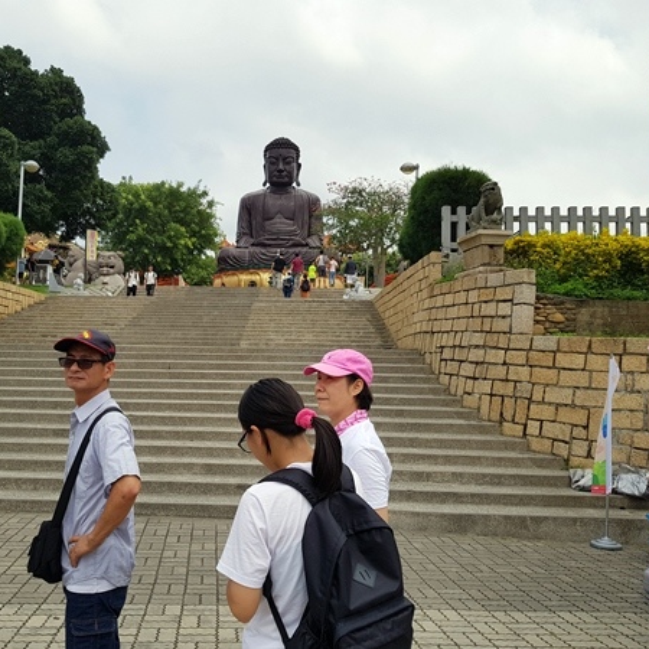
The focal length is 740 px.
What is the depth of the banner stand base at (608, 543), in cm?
639.8
